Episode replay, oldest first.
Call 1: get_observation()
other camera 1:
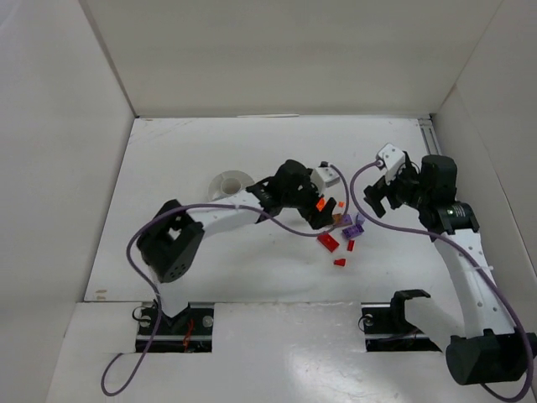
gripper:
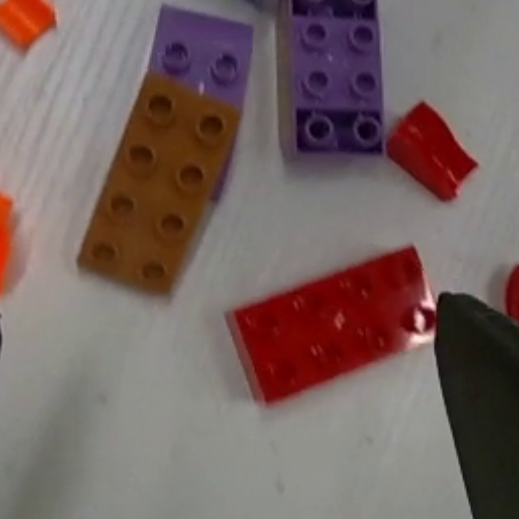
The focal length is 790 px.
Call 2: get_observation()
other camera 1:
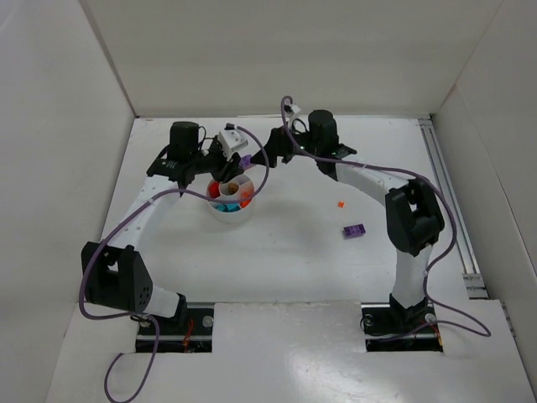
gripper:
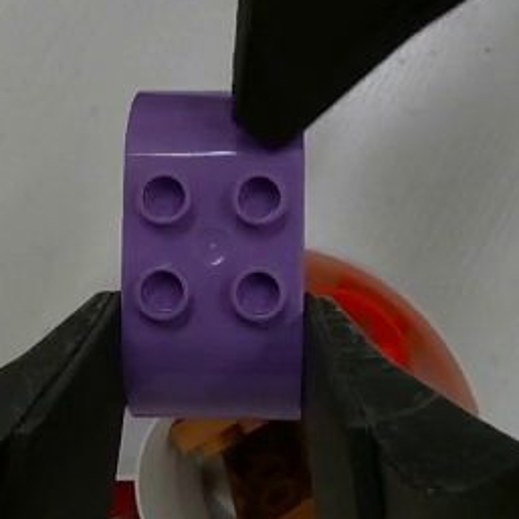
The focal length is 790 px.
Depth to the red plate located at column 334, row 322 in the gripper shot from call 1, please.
24.8 centimeters.
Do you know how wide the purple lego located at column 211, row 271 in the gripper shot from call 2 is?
3.2 centimeters.
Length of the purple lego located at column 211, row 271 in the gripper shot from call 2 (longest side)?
5.9 centimeters.
